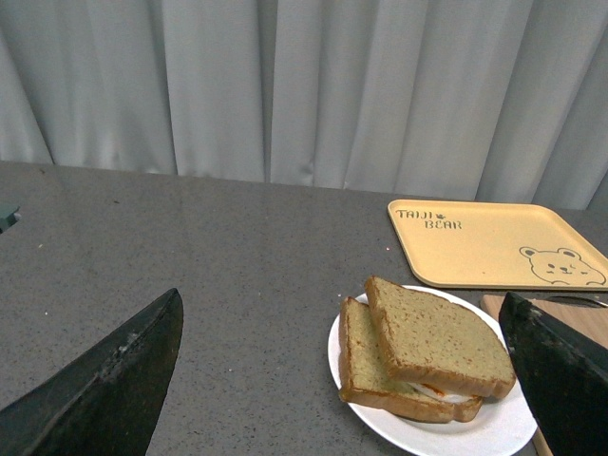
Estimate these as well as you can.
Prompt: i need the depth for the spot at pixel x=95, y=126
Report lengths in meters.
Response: 0.732

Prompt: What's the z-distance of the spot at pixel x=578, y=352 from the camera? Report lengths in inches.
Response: 2.9

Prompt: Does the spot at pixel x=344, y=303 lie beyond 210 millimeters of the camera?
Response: Yes.

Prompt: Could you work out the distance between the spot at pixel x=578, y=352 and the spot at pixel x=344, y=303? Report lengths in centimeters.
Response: 34.8

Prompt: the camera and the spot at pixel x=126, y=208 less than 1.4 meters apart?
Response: Yes.

